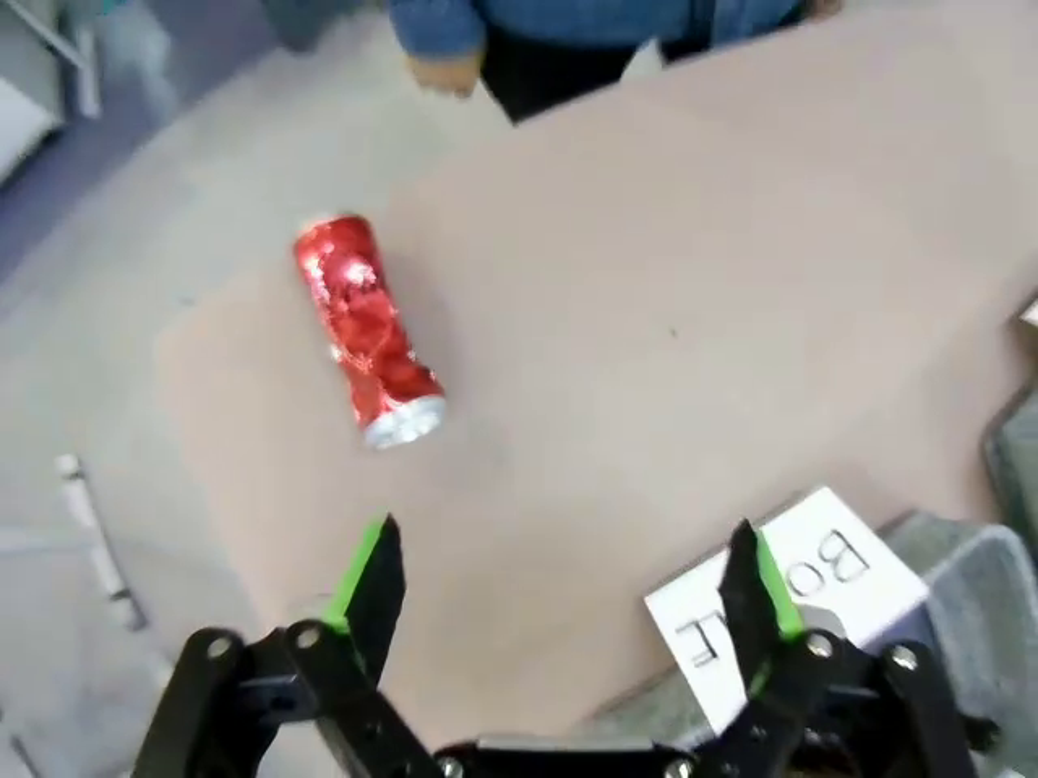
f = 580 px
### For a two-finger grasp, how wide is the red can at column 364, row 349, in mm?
42 millimetres

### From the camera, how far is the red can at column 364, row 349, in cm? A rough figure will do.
31 centimetres

